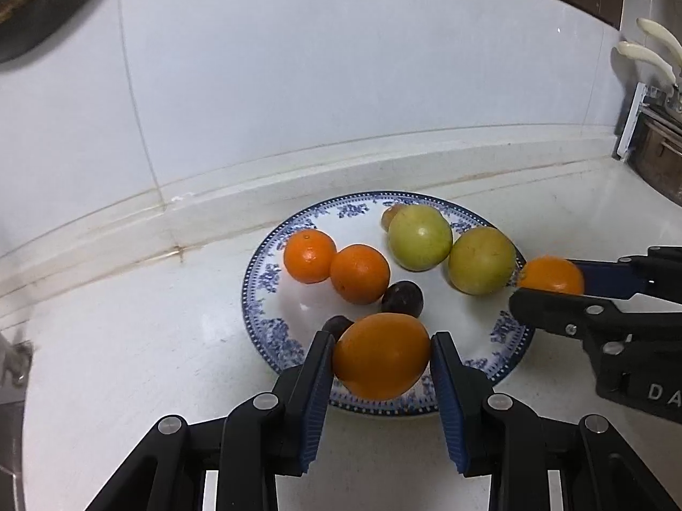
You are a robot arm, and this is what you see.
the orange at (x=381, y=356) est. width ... 3 cm.
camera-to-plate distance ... 22 cm.
